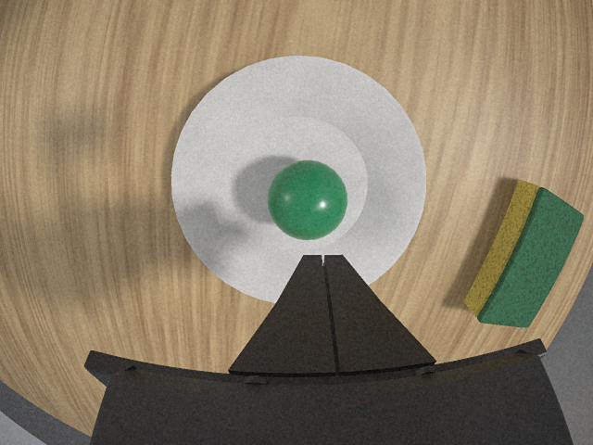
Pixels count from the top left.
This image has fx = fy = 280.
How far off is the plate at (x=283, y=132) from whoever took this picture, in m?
0.159 meters

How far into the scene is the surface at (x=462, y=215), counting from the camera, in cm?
17.8 centimeters

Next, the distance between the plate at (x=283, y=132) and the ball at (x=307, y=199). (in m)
0.053 meters

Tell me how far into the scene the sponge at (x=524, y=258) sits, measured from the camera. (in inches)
6.1 inches

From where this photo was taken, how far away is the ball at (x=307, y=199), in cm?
12.9 centimeters

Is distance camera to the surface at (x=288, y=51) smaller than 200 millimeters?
yes

